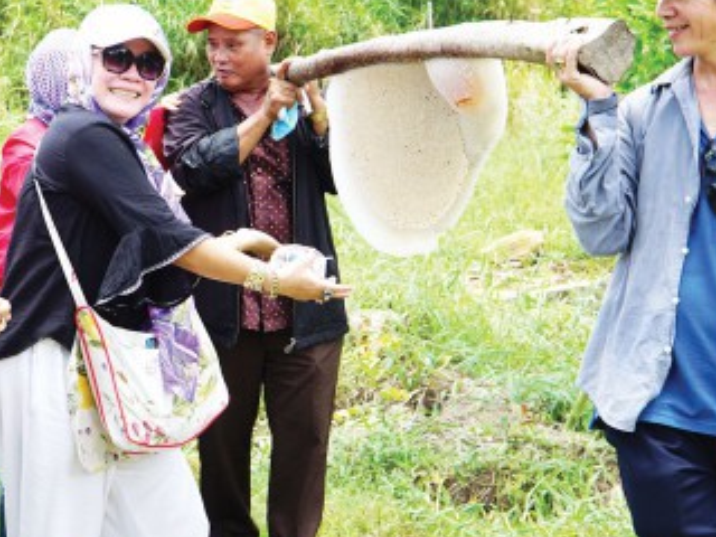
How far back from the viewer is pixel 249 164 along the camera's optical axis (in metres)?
5.29

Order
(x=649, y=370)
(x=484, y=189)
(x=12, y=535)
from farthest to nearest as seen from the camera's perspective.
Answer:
(x=484, y=189) > (x=12, y=535) > (x=649, y=370)

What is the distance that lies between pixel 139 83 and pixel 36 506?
3.61ft

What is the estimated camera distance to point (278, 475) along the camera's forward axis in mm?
5369

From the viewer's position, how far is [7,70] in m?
11.5

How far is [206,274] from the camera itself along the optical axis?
4017 mm

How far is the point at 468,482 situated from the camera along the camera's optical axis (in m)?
6.16

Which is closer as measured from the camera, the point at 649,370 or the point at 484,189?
the point at 649,370

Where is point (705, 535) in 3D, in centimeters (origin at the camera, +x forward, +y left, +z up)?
(359, -77, -59)

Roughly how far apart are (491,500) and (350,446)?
70 cm

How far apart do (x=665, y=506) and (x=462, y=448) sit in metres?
2.77

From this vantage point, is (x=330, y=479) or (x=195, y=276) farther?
(x=330, y=479)

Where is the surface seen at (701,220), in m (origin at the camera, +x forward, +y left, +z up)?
(3.60, -0.76, 0.11)

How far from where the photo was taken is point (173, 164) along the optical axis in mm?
5248

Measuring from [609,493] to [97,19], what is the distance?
280cm

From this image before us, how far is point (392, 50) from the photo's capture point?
13.5 feet

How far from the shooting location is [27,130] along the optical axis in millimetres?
4996

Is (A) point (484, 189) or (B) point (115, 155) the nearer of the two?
(B) point (115, 155)

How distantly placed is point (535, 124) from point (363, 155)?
6.98m

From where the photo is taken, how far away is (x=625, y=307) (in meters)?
3.68

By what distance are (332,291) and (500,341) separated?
11.2 ft

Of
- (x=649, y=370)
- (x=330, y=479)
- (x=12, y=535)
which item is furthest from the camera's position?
(x=330, y=479)

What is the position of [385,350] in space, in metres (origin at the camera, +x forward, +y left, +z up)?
(7.25, -0.12, -0.36)
